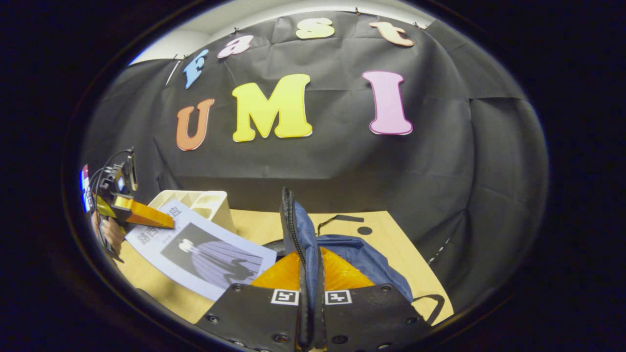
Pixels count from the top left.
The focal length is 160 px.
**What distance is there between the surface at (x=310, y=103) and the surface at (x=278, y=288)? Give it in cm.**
The Euclidean distance from the surface at (x=310, y=103) to the surface at (x=278, y=288) measures 61.5 cm.

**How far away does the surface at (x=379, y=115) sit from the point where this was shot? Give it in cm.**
Looking through the camera, the surface at (x=379, y=115) is about 46.0 cm away.

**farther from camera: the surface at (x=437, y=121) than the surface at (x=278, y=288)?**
yes

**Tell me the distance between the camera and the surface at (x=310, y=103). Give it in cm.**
Measured from the camera, the surface at (x=310, y=103) is 51.5 cm away.

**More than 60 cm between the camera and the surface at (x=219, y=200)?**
no

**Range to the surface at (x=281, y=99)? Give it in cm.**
The surface at (x=281, y=99) is at a depth of 52.7 cm.

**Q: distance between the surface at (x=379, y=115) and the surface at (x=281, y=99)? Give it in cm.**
The segment joining the surface at (x=379, y=115) and the surface at (x=281, y=99) has a length of 37.2 cm.

